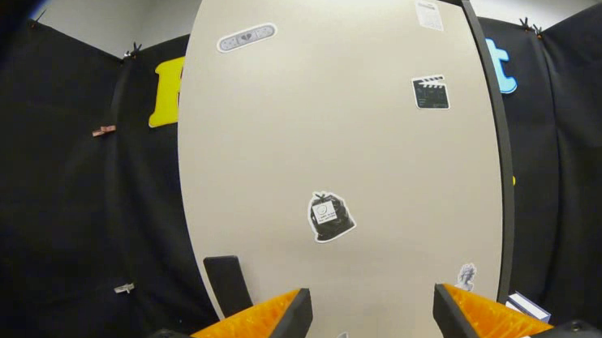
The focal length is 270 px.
The surface at (582, 167) has a depth from the camera of 0.596 m.
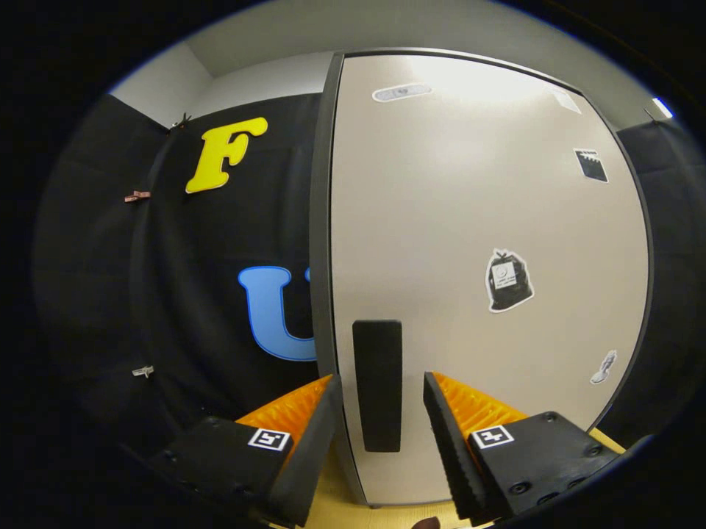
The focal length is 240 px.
The shoe cabinet door near (480, 257) has a depth from the camera of 0.164 m.
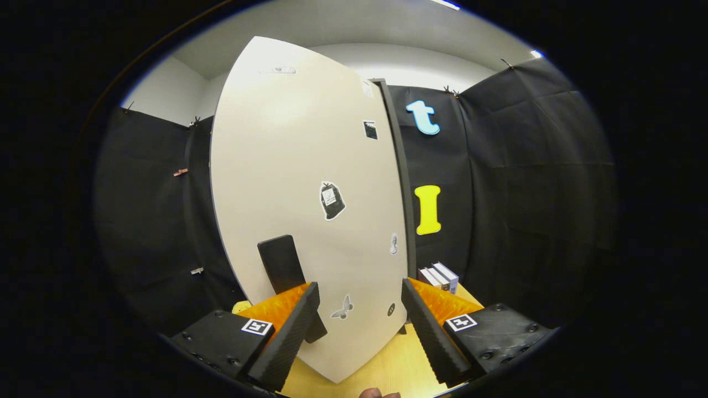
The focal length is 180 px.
The surface at (483, 296) has a depth from the camera of 0.916 m.
